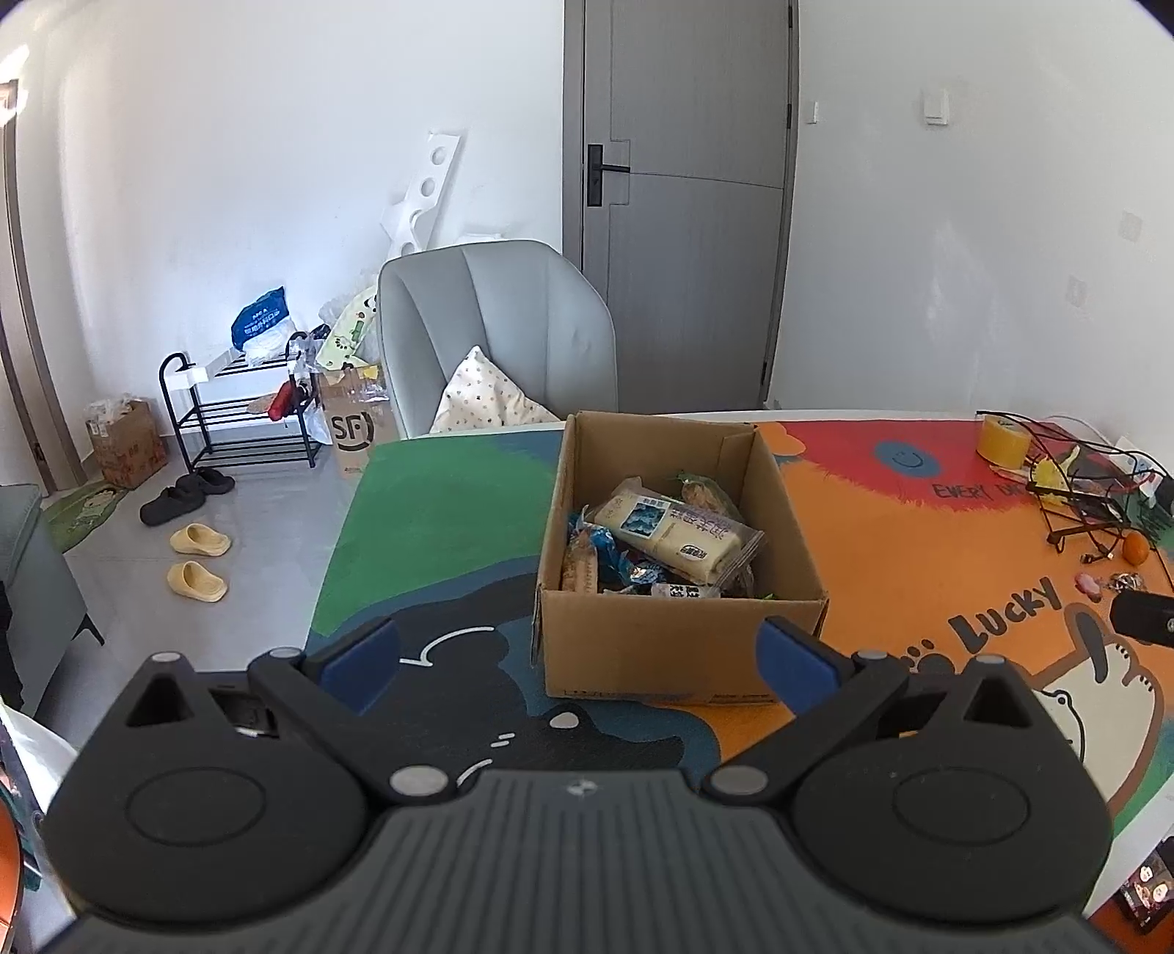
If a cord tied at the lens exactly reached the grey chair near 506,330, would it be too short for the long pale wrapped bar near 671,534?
no
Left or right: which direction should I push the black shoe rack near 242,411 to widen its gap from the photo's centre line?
left
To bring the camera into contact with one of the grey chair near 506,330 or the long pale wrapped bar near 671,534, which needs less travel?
the long pale wrapped bar
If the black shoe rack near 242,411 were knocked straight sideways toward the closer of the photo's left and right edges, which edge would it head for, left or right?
left
